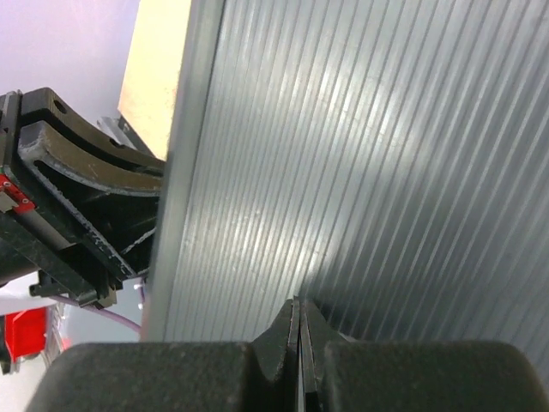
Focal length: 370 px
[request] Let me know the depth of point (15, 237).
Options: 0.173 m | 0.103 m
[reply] 0.173 m
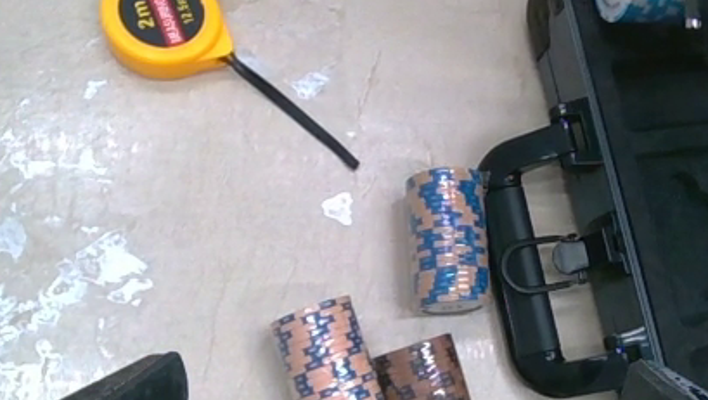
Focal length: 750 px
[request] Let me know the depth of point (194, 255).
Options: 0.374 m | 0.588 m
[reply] 0.374 m
